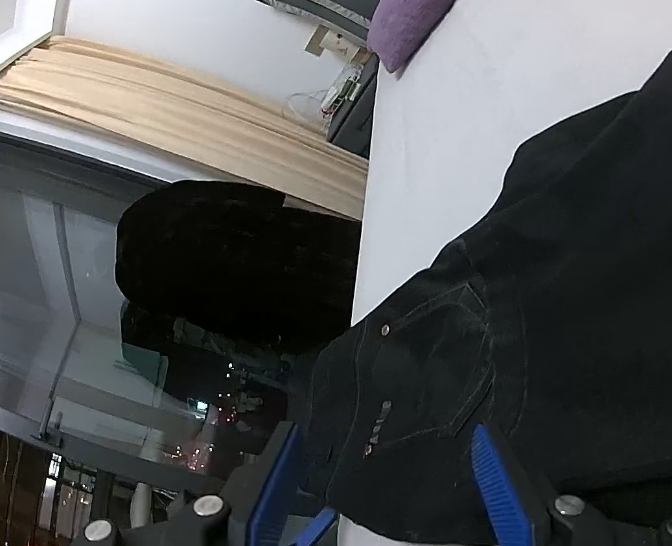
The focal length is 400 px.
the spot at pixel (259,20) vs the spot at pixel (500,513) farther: spot at pixel (259,20)
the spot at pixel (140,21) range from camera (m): 1.73
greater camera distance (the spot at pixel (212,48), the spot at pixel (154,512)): spot at pixel (212,48)
